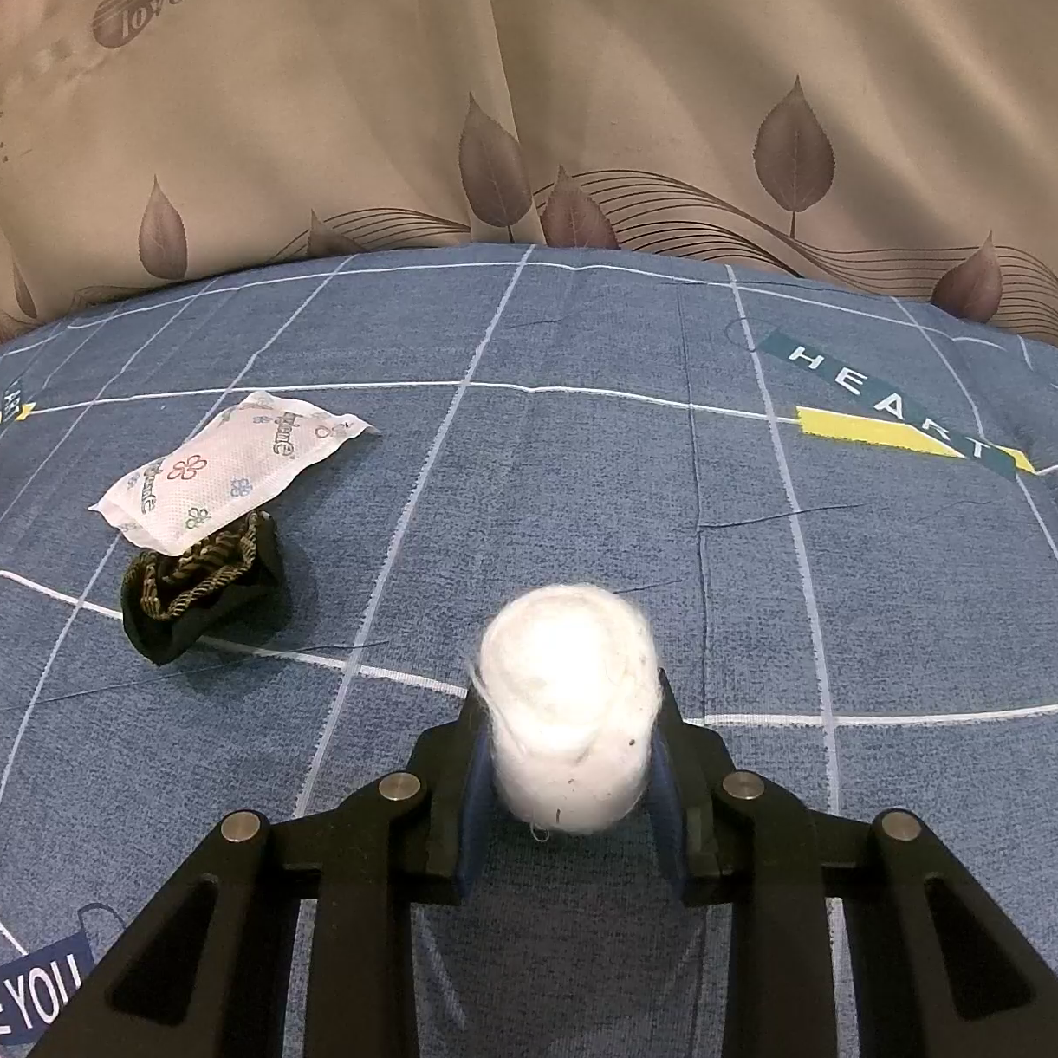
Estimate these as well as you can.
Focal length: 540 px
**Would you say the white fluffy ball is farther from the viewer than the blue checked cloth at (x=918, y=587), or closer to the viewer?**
closer

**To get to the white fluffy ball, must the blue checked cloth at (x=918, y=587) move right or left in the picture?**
left

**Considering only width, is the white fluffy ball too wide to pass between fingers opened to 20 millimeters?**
yes

